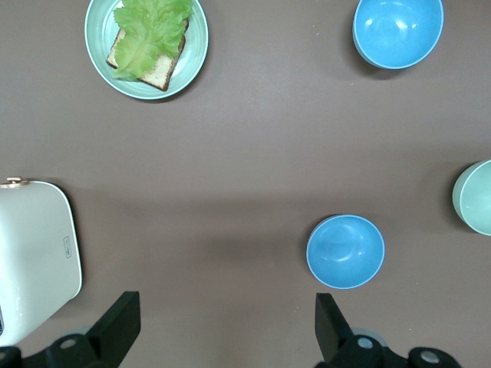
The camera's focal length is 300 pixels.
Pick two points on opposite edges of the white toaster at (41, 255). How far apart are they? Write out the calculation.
True size ≈ 23.2 cm
Endpoints: (41, 182), (41, 323)
Size in pixels = 323 − 182 = 141 px
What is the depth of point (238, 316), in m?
0.586
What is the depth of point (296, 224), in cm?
55.2
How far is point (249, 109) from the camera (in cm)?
51.6
